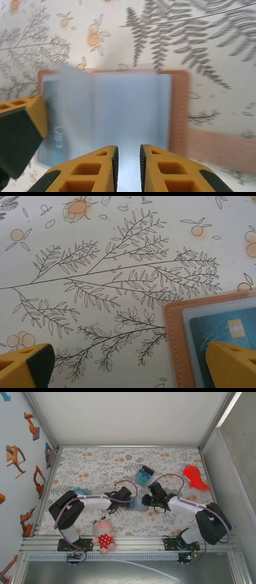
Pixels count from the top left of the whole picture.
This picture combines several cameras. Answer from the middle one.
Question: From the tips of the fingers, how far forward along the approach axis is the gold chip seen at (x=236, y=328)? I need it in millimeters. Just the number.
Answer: 14

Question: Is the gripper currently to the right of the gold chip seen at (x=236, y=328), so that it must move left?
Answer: no

